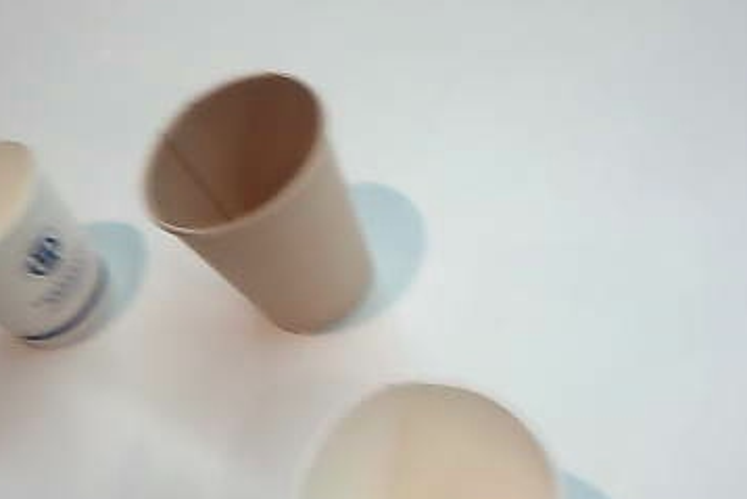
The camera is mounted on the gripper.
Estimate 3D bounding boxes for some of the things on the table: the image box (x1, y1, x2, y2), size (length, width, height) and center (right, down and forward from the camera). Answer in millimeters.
- brown paper cup: [144, 73, 371, 332]; [72, 71, 95]; [-39, -8, 380] mm

